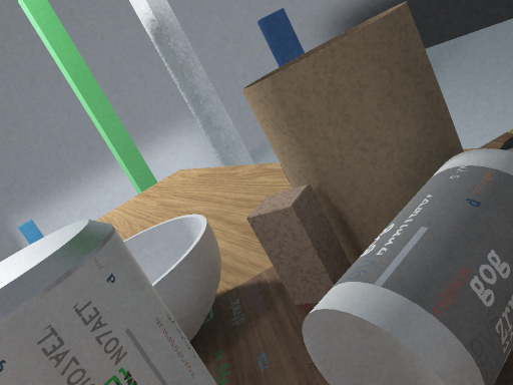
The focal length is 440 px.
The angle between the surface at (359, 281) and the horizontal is 2 deg.
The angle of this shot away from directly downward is 76 deg.
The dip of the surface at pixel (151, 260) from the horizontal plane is 70 deg.
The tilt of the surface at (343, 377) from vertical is 0 deg.
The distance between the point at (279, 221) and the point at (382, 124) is 8.1cm.
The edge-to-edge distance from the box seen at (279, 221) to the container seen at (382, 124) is 0.6cm.
